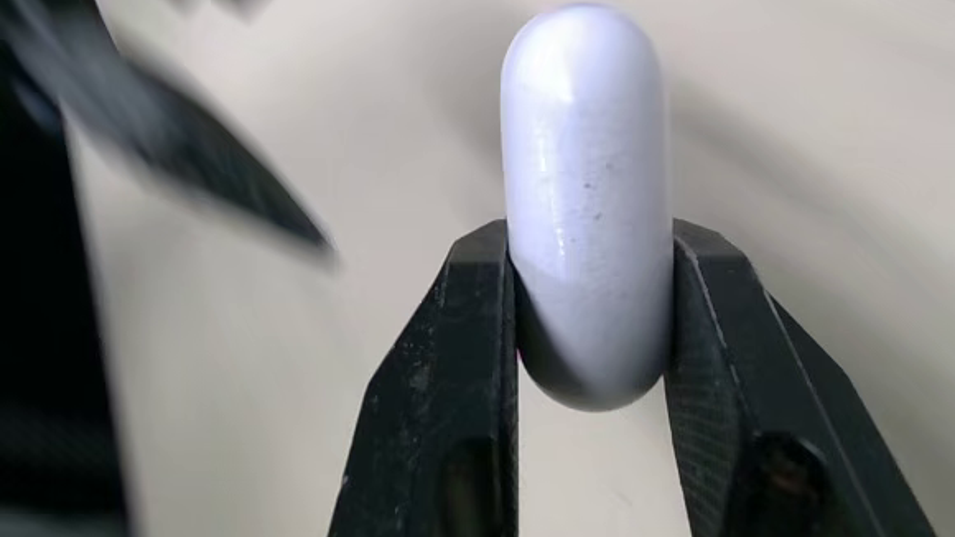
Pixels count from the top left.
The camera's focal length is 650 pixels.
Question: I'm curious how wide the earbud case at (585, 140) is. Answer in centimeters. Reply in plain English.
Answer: I'd estimate 2.0 cm.

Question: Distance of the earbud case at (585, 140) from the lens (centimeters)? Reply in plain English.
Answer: Somewhere near 7.4 cm.

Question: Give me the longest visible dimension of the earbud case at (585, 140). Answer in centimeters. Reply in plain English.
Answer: Looks like 5.0 cm.

